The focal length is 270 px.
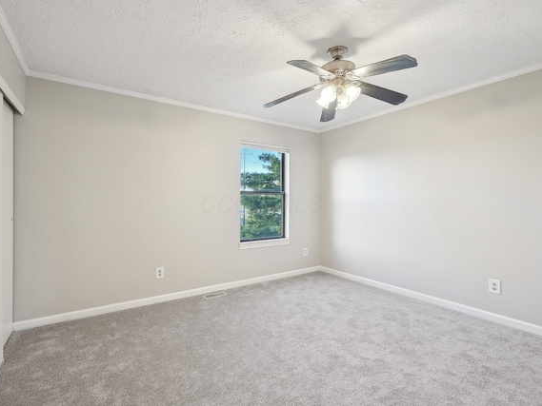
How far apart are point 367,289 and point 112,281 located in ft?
10.1

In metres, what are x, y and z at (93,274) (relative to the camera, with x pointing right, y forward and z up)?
(-1.82, 2.72, -0.73)

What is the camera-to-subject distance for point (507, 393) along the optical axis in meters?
1.73

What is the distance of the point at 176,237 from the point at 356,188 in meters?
2.59

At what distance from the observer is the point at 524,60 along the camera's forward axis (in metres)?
2.39

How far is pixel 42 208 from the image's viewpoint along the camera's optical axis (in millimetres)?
2471

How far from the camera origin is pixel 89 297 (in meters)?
2.69

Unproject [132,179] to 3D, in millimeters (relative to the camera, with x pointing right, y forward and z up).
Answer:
(-1517, 2933, 260)

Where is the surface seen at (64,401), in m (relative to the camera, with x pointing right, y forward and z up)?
(-1.21, 1.54, -1.16)

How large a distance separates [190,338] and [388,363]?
5.13ft

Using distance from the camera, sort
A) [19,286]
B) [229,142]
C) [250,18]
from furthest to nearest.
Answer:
[229,142], [19,286], [250,18]

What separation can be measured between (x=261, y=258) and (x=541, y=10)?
3494mm

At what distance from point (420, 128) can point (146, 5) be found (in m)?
3.05

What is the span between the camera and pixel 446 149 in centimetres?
309

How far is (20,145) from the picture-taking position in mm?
2376

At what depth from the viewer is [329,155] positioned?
4.46m

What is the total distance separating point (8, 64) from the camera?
192 cm

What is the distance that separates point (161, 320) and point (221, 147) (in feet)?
7.04

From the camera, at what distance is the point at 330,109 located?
2.39m

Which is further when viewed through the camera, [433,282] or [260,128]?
[260,128]

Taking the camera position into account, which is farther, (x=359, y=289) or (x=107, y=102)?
(x=359, y=289)

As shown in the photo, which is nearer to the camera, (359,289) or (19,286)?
(19,286)

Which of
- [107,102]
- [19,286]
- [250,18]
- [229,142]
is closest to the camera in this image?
[250,18]
